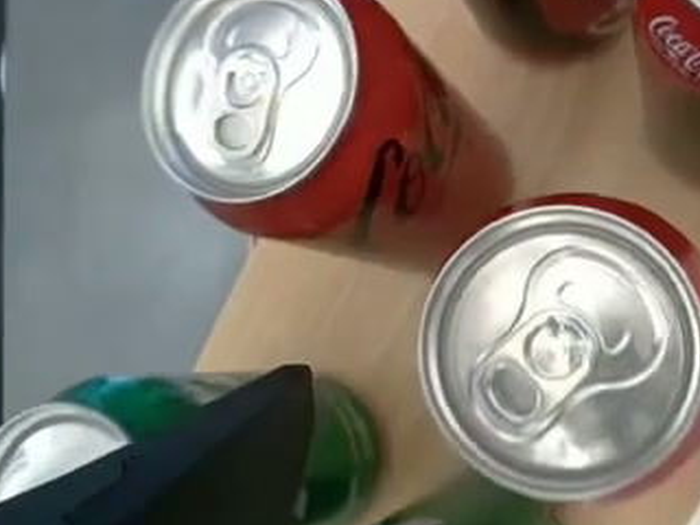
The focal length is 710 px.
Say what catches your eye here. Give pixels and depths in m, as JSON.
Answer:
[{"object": "red can", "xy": [569, 355], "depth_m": 0.125}]

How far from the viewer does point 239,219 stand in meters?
0.167

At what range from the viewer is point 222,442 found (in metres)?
0.084

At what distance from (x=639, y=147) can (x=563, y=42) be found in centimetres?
4.5

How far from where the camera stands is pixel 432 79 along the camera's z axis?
0.178 metres

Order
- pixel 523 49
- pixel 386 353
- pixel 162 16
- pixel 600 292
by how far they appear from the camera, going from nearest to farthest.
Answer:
pixel 600 292
pixel 523 49
pixel 386 353
pixel 162 16

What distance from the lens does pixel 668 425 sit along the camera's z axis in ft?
0.389

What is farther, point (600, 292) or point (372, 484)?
point (372, 484)

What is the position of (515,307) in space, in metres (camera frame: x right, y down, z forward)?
(0.031, 0.008, 0.128)

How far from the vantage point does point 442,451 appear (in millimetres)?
259

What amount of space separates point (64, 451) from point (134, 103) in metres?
1.561

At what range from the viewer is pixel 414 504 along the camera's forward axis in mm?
261

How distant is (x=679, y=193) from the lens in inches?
9.07

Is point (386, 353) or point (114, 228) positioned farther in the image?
point (114, 228)

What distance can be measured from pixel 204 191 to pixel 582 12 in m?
0.131

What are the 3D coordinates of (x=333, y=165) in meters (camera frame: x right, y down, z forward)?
(-0.003, -0.021, 0.153)

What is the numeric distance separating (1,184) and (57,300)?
32.4 cm

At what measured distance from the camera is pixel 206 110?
164 millimetres
